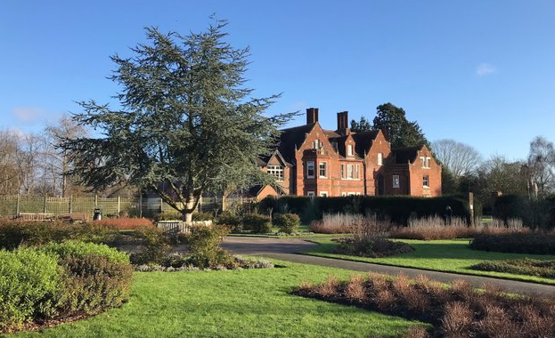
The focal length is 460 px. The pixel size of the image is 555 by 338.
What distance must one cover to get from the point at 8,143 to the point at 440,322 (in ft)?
151

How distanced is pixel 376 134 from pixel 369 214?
31435 mm

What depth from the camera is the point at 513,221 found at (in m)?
25.7

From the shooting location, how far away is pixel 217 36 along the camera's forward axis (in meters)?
22.1

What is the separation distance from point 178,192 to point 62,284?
15.7 m

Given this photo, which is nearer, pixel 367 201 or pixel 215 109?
pixel 215 109

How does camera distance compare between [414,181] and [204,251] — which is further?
[414,181]

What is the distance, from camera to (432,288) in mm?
8442

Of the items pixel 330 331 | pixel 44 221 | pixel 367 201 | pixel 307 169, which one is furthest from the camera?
pixel 307 169

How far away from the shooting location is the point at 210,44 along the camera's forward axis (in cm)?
2178

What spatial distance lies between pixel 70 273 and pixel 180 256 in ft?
19.7

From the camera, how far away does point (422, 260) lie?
15266 mm

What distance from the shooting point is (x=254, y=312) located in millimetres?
7206

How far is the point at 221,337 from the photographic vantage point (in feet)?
19.4

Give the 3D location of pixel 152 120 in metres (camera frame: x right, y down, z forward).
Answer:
(-5.52, -2.15, 20.57)

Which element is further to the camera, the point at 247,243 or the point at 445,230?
the point at 445,230

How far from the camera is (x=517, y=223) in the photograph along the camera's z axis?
2481 cm

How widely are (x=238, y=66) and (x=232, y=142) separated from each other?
4107mm

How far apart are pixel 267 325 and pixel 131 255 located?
7425mm

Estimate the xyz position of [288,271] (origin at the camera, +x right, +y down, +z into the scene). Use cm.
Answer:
(27, 262, 1182)

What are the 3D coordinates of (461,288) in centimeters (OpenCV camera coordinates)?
(332, 216, 839)

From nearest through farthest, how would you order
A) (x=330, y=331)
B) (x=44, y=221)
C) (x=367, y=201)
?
(x=330, y=331)
(x=44, y=221)
(x=367, y=201)

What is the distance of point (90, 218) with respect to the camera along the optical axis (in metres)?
34.9
